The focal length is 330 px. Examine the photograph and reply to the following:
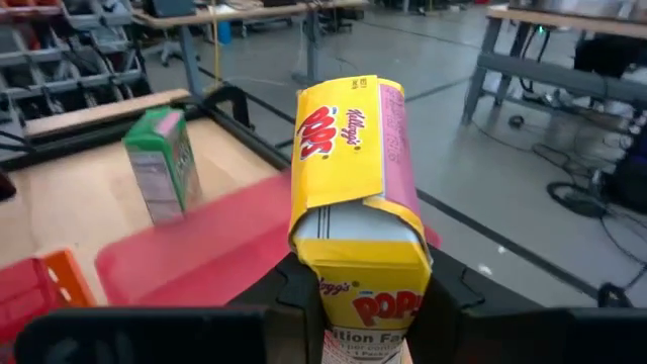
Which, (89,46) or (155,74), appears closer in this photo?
(89,46)

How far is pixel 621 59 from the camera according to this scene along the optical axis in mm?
2211

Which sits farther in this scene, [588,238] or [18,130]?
[588,238]

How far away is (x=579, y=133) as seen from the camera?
2379 millimetres

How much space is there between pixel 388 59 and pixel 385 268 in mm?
3996

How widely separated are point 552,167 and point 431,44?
9.377ft

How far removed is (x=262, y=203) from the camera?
36.6 cm

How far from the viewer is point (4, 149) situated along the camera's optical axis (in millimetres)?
479

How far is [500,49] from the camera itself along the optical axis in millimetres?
2561

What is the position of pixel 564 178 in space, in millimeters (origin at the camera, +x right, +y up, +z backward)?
(1416, 36, -1925)

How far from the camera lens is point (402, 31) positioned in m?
4.833

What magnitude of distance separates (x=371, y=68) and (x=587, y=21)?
1.926m

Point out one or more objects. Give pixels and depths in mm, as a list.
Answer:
- box (355, 192): 81 mm

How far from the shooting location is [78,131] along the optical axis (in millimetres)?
543

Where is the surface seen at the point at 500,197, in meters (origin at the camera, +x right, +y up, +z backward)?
(0.942, -0.071, -1.755)

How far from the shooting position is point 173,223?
12.00 inches

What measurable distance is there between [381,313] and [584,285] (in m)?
1.634

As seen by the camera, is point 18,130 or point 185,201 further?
point 18,130
